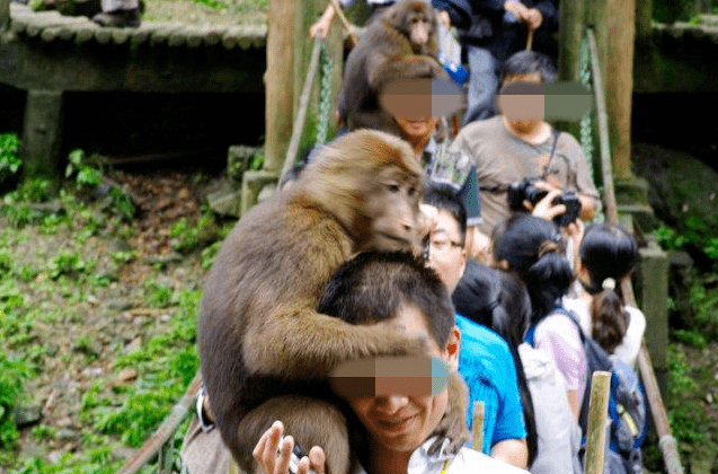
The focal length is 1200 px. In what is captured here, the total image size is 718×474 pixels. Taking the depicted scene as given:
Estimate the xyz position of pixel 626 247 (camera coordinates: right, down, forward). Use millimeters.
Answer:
(931, 37, 4179)

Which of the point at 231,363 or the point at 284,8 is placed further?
the point at 284,8

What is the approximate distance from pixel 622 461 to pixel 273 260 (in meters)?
1.35

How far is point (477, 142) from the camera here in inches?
204

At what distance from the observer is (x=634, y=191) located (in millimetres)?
7230

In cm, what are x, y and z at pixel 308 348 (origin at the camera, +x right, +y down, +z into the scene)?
(-12, 25, 275)

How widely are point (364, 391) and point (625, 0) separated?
5119 millimetres

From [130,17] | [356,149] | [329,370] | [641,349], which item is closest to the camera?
[329,370]

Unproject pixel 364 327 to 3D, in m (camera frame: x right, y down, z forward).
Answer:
(0.01, 0.17, 2.28)

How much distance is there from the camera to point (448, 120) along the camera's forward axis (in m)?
6.06

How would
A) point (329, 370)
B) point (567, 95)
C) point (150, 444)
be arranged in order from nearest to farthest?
1. point (329, 370)
2. point (150, 444)
3. point (567, 95)

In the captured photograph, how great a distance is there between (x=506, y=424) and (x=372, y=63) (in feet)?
9.36

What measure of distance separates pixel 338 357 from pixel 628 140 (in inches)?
192

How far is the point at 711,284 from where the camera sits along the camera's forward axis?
30.3 feet

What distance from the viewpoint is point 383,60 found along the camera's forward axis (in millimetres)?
5389

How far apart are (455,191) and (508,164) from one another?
0.98 metres

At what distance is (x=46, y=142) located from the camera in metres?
9.30

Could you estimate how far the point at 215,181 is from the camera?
9.97 m

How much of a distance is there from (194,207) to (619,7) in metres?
4.08

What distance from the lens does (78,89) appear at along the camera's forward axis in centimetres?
929

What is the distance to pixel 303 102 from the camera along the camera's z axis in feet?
20.6

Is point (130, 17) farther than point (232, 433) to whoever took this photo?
Yes

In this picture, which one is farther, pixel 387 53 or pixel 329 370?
pixel 387 53
